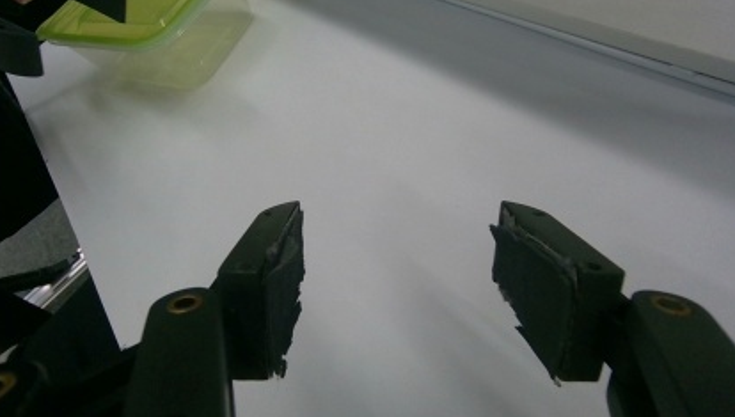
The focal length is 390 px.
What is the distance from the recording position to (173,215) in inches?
9.07

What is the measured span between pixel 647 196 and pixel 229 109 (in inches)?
9.46

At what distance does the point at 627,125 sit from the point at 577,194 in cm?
4.1

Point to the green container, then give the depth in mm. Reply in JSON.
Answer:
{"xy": [155, 38], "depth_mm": 237}

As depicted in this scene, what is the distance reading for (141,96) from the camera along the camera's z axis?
30.2cm

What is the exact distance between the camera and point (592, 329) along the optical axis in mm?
71

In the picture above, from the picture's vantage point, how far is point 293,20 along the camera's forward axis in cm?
28.8

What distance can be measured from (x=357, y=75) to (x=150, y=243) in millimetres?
160

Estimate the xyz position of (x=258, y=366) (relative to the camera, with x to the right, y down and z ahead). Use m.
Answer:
(-0.021, 0.030, 0.073)

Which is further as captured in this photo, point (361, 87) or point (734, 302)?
point (361, 87)

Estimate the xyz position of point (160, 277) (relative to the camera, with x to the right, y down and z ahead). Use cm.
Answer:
(-11.4, 3.8, 21.1)

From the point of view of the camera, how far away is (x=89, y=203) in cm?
26.0

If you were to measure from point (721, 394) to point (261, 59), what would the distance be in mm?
289

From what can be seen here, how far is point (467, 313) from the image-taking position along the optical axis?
0.506 ft

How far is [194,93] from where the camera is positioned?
0.927 feet

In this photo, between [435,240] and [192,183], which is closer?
[435,240]

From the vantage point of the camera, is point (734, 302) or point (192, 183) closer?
point (734, 302)

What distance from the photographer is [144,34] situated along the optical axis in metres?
0.24
